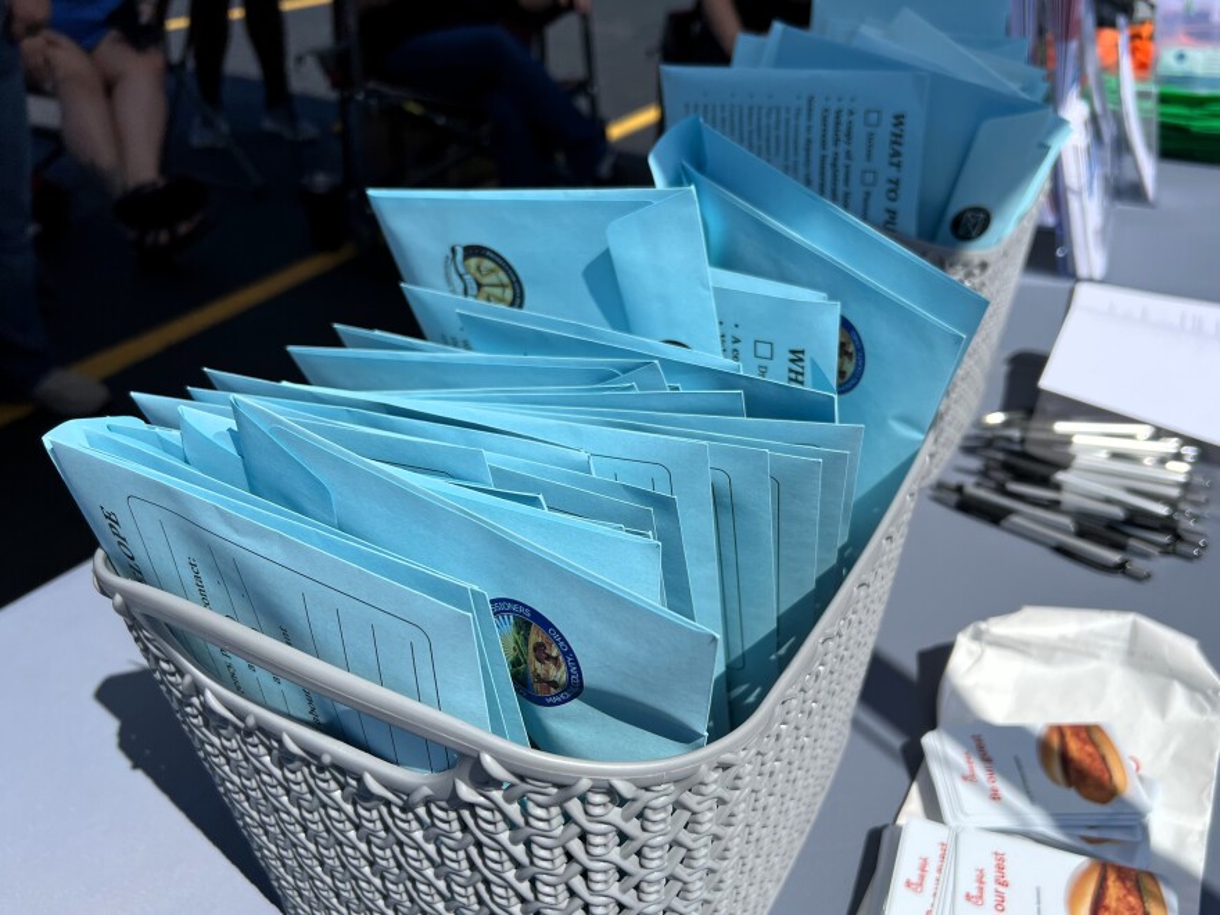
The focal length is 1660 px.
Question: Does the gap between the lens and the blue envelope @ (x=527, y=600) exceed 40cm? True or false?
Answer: True

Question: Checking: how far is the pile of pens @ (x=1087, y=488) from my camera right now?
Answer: About 92.0cm.

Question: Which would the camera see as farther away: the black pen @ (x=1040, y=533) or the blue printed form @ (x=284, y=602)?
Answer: The black pen is the farther one.

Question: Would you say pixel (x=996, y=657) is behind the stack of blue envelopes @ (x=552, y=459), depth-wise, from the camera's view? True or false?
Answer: True

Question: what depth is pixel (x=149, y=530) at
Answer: Depth: 63.3cm.

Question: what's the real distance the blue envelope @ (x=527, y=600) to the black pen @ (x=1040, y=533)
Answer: I get 41.1cm.

